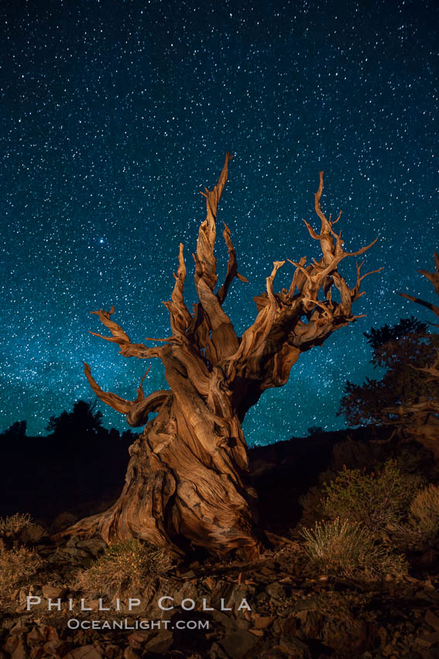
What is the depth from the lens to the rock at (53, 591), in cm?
542.6
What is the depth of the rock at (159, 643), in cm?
415.2
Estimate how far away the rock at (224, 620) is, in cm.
460.5
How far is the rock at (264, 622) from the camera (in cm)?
441.8
